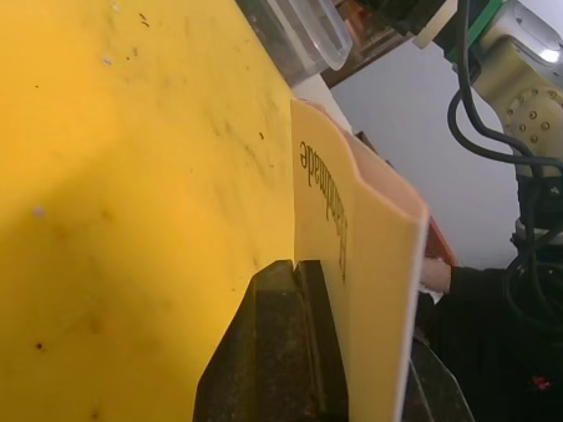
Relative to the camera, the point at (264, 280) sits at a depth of 0.084 metres.
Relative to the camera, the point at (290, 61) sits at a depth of 0.369 metres.
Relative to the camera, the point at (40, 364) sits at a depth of 0.097 metres.
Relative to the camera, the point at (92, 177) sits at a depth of 0.138 metres.
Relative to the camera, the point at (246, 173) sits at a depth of 0.233 metres.
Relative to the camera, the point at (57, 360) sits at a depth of 0.101 metres.
